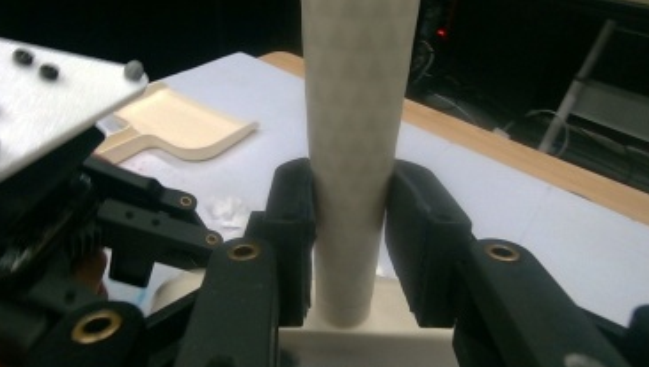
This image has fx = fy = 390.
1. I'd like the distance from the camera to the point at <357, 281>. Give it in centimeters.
11.6 cm
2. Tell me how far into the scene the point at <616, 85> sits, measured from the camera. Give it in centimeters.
139.5 cm
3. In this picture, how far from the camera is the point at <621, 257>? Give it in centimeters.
35.5 cm
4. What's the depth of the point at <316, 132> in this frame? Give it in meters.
0.087 m
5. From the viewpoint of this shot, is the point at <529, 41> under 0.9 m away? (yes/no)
no
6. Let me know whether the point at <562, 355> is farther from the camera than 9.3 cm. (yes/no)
no
